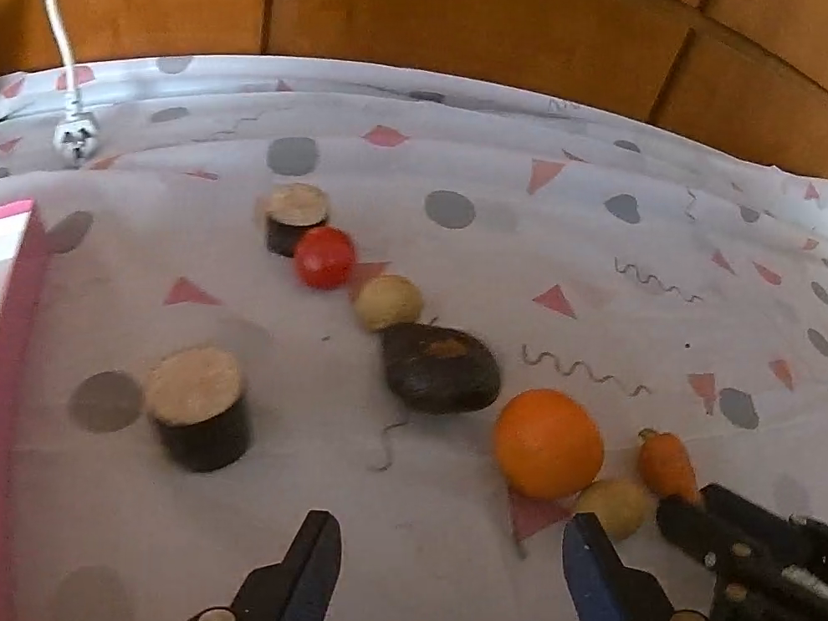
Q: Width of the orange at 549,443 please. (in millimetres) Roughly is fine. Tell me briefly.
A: It's about 36 mm across.
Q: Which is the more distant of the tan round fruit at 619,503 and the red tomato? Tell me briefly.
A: The red tomato is farther.
